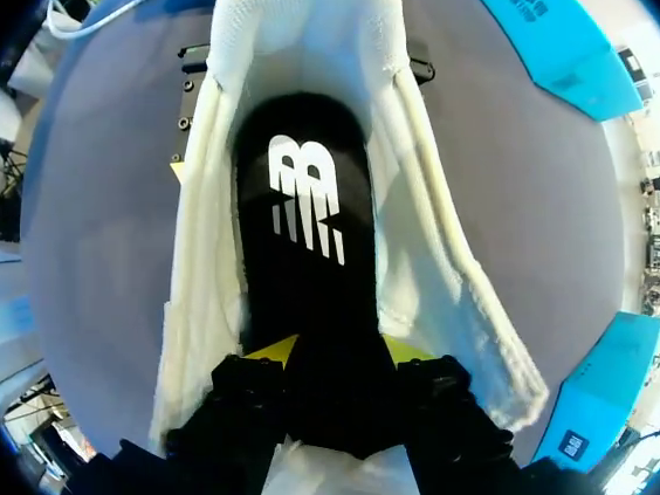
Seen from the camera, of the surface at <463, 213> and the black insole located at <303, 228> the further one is the surface at <463, 213>.
